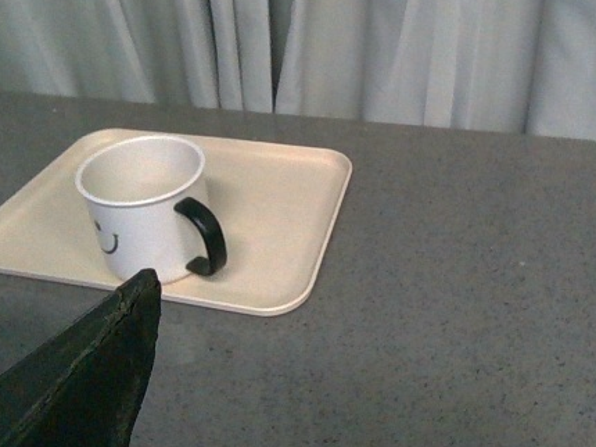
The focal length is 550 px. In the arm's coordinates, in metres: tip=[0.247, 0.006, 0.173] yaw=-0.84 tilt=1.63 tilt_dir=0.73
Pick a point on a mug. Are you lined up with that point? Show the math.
Mug: at (142, 186)
Spot straight below the gripper: below the picture
Gap right in the picture ≈ -0.178 m
Gap up in the picture ≈ 0.317 m
Picture right, in the arm's axes = (cos(yaw), sin(yaw)) = (cos(-0.84), sin(-0.84)) = (0.667, -0.745)
Picture up, in the arm's axes = (-sin(yaw), cos(yaw)) = (0.745, 0.667)
Move = gap right × picture right + gap up × picture up = -0.178 × (0.667, -0.745) + 0.317 × (0.745, 0.667) = (0.117, 0.344) m
Goal = tip + move = (0.247, 0.006) + (0.117, 0.344) = (0.364, 0.350) m
Distance to move = √(0.117² + 0.344²) = 0.363 m
Lined up (within 0.02 m)? 0.363 ≥ 0.02, so no
